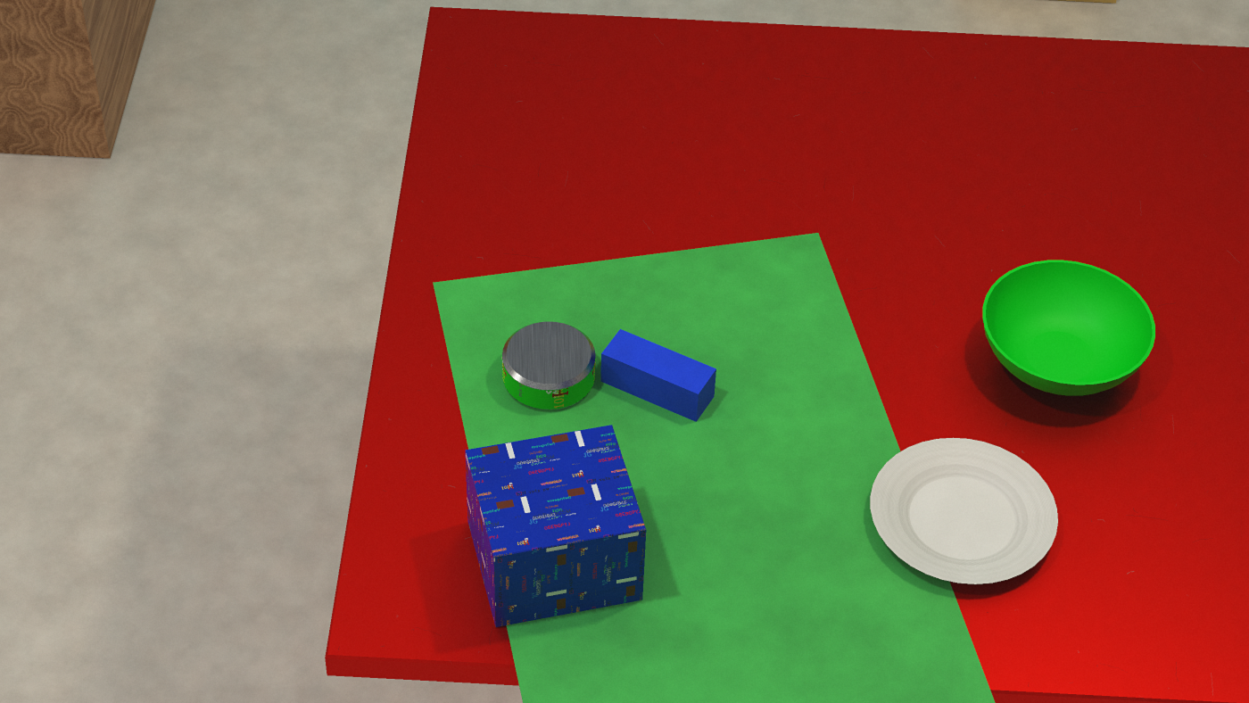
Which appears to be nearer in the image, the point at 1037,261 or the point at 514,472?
the point at 514,472

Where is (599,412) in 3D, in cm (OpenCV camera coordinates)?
(-2.3, 5.5, 213.2)

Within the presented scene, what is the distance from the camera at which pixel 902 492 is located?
2.066 metres

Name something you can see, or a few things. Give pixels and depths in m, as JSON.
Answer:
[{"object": "box", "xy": [555, 525], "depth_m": 1.919}, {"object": "bowl", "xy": [1067, 326], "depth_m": 2.215}]

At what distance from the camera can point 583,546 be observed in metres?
1.915

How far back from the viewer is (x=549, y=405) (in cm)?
212.3

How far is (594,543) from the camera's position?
1.916 metres

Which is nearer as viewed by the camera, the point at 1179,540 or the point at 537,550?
the point at 537,550

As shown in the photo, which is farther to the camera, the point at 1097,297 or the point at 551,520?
the point at 1097,297

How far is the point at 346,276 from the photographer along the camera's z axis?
128.94 inches

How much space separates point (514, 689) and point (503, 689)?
0.013 metres

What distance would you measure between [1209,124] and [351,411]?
122.1 cm

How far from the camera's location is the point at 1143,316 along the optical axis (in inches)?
85.57

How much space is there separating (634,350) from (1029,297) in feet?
1.264

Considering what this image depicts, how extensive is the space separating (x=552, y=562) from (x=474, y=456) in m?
0.118

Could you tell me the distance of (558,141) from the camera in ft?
7.811

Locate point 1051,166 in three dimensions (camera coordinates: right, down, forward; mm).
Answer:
(431, -187, 2374)

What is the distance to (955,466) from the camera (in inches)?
82.25
